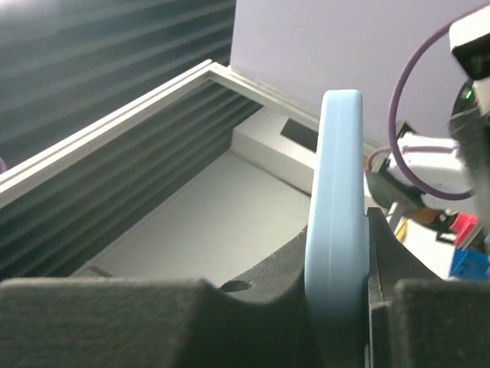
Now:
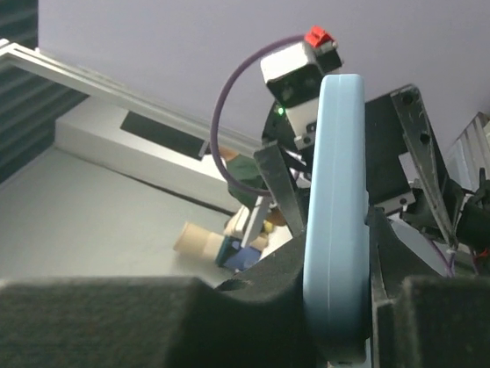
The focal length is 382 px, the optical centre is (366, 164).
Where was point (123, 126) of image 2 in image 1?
[282, 133]
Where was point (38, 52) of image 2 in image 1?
[229, 68]
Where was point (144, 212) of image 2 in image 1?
[291, 212]
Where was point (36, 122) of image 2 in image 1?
[220, 130]
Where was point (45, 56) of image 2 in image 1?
[234, 72]
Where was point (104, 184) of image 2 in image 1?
[263, 184]
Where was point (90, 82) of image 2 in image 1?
[263, 94]
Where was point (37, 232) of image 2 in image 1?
[212, 219]
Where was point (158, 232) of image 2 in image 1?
hidden
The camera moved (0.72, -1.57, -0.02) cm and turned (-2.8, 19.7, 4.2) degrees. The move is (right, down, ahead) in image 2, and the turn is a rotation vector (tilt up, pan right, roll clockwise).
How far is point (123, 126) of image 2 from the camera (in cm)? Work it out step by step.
Match in image 1: (282, 133)
Lens distortion: small
Without the rotation = (282, 133) rotated by (2.8, -19.7, -4.2) degrees = (122, 120)
Parallax in y = 120 - 126 = -6 px, too small to triangulate
Depth ≈ 94.0 cm
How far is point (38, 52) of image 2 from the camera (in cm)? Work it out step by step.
Match in image 1: (229, 68)
Lens distortion: too large to triangulate
Depth ≈ 77.0 cm
